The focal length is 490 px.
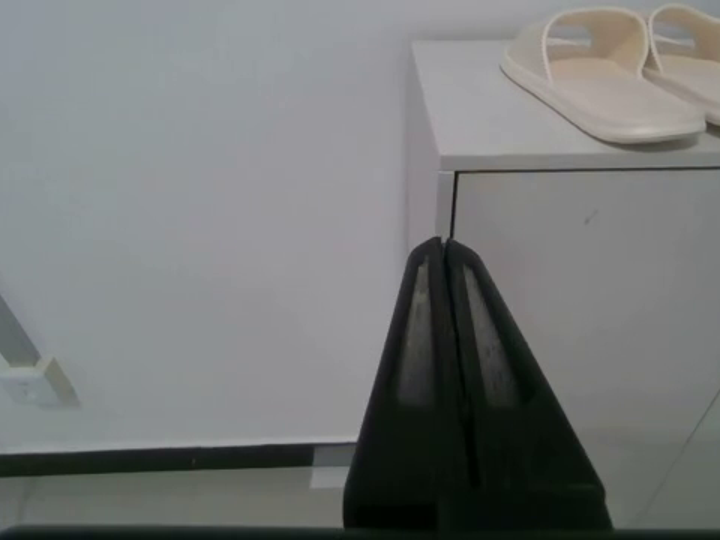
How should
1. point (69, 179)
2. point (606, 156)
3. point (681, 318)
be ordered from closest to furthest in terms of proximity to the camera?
point (606, 156), point (681, 318), point (69, 179)

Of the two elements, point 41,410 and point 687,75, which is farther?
point 41,410

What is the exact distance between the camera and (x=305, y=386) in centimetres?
64.9

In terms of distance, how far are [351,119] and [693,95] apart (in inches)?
11.01

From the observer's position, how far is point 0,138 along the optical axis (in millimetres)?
462

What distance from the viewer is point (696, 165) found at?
0.23m

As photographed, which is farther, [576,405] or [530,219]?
[576,405]

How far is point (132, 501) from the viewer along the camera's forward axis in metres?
0.72

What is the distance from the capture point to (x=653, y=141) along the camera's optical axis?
21.9cm

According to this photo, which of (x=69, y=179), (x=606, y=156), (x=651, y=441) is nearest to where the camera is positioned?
(x=606, y=156)

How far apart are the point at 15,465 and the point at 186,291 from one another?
42.7cm

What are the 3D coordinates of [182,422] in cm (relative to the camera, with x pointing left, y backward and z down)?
(24.2, -68.9, 20.9)

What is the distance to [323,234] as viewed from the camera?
51.2cm

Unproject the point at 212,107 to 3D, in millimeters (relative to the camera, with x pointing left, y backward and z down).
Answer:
(129, -445, -144)

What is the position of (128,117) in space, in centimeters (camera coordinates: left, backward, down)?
(20.3, -45.0, -13.4)

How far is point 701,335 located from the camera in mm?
299

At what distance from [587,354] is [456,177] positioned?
16.1 centimetres

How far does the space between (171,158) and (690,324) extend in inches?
17.58

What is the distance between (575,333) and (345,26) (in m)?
0.30

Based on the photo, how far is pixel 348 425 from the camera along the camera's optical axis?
0.70 m

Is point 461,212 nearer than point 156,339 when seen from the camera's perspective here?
Yes

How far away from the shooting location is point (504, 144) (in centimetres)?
22.7

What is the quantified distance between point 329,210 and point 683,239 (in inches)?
12.73
